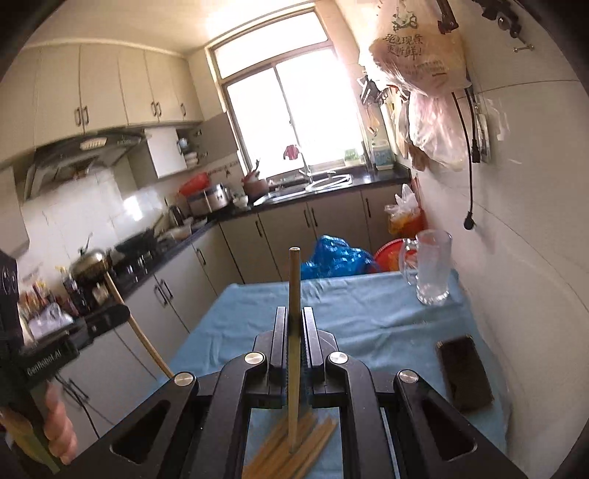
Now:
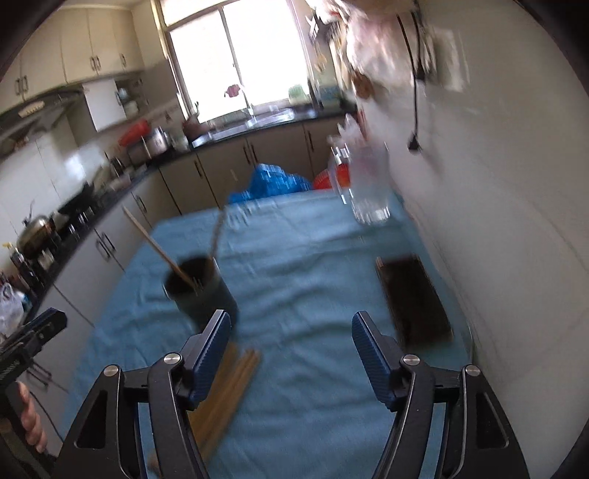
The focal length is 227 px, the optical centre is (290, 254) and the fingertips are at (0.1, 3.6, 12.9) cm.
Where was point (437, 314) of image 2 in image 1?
[482, 384]
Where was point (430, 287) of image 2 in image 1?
[479, 363]
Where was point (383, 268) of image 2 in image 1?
[442, 347]
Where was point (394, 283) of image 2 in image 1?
[449, 361]
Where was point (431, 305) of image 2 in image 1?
[479, 378]
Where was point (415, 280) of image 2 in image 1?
[467, 357]
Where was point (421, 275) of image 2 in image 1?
[472, 353]
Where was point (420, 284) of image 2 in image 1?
[471, 360]
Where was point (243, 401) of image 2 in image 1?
[319, 459]
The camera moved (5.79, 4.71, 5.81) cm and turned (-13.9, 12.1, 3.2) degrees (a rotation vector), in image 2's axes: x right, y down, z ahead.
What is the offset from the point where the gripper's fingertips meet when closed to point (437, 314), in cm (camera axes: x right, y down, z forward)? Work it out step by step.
In image 1: (482, 384)
Lens distortion: too large to triangulate
Depth ≈ 25.2 cm
Right of the camera ≈ 19.9 cm
Down from the camera ≈ 8.1 cm
From the fingertips = (right, down, depth) - fingertips = (19.9, 8.1, 25.2) - (0.1, 3.6, 12.9) = (19.8, 4.5, 12.3) cm
Would closing now pinch that exact spot? no
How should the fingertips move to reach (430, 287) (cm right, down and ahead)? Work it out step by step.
In image 1: (479, 363)
Lens distortion: too large to triangulate
Depth ≈ 28.3 cm
Right of the camera ≈ 20.5 cm
Down from the camera ≈ 4.9 cm
From the fingertips = (right, down, depth) - fingertips = (20.5, 4.9, 28.3) - (0.1, 3.6, 12.9) = (20.4, 1.3, 15.4) cm
Would closing now pinch that exact spot? no
